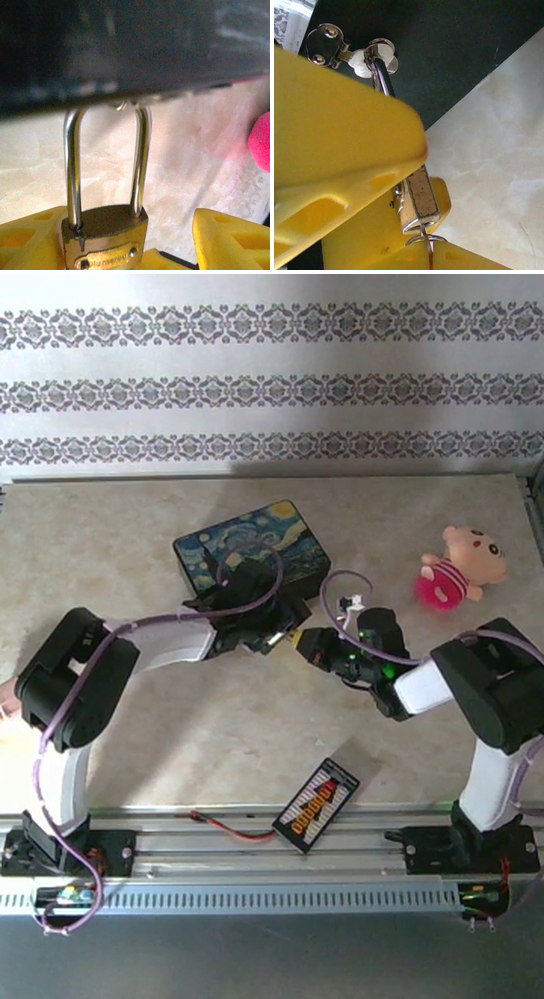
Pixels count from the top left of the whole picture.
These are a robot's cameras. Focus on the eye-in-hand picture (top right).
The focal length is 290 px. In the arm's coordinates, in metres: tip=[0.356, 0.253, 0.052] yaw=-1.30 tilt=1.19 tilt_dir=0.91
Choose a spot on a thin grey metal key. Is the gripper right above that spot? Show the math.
Thin grey metal key: pixel (427, 244)
Spot straight below the gripper: (513, 257)
Error right in the image ≈ 0.007 m (measured in the arm's xy plane; from this camera angle, the point appears left of the landing spot)
Error up in the image ≈ 0.003 m
Image right, in the arm's axes = (cos(yaw), sin(yaw)) = (cos(-1.30), sin(-1.30)) = (0.267, -0.964)
Image up, in the arm's axes = (-sin(yaw), cos(yaw)) = (0.964, 0.267)
Move = error right × image right + error up × image up = 0.007 × (0.267, -0.964) + 0.003 × (0.964, 0.267) = (0.005, -0.006) m
New position = tip + move = (0.356, 0.253) + (0.005, -0.006) = (0.361, 0.247) m
Distance to move = √(0.005² + (-0.006)²) = 0.008 m
Lined up (within 0.02 m)? 0.008 < 0.02, so yes
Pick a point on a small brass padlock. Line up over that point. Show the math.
Small brass padlock: pixel (421, 197)
Spot straight below the gripper: (513, 257)
Error right in the image ≈ 0.004 m
Error up in the image ≈ 0.019 m
Image right, in the arm's axes = (cos(yaw), sin(yaw)) = (cos(-1.30), sin(-1.30)) = (0.267, -0.964)
Image up, in the arm's axes = (-sin(yaw), cos(yaw)) = (0.964, 0.267)
Move = error right × image right + error up × image up = 0.004 × (0.267, -0.964) + 0.019 × (0.964, 0.267) = (0.019, 0.001) m
New position = tip + move = (0.356, 0.253) + (0.019, 0.001) = (0.375, 0.254) m
Distance to move = √(0.019² + 0.001²) = 0.019 m
Lined up to begin with (within 0.02 m)? 0.019 < 0.02, so yes
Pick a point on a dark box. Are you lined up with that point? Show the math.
Dark box: pixel (485, 15)
Spot straight below the gripper: (513, 257)
Error right in the image ≈ 0.027 m (measured in the arm's xy plane; from this camera angle, the point appears left of the landing spot)
Error up in the image ≈ 0.087 m
Image right, in the arm's axes = (cos(yaw), sin(yaw)) = (cos(-1.30), sin(-1.30)) = (0.267, -0.964)
Image up, in the arm's axes = (-sin(yaw), cos(yaw)) = (0.964, 0.267)
Move = error right × image right + error up × image up = 0.027 × (0.267, -0.964) + 0.087 × (0.964, 0.267) = (0.091, -0.003) m
New position = tip + move = (0.356, 0.253) + (0.091, -0.003) = (0.447, 0.250) m
Distance to move = √(0.091² + (-0.003)²) = 0.091 m
Lined up (within 0.02 m)? 0.091 ≥ 0.02, so no
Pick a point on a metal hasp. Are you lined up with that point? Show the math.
Metal hasp: pixel (359, 62)
Spot straight below the gripper: (513, 257)
Error right in the image ≈ -0.018 m
Error up in the image ≈ 0.081 m
Image right, in the arm's axes = (cos(yaw), sin(yaw)) = (cos(-1.30), sin(-1.30)) = (0.267, -0.964)
Image up, in the arm's axes = (-sin(yaw), cos(yaw)) = (0.964, 0.267)
Move = error right × image right + error up × image up = -0.018 × (0.267, -0.964) + 0.081 × (0.964, 0.267) = (0.073, 0.039) m
New position = tip + move = (0.356, 0.253) + (0.073, 0.039) = (0.429, 0.292) m
Distance to move = √(0.073² + 0.039²) = 0.083 m
Lined up (within 0.02 m)? 0.083 ≥ 0.02, so no
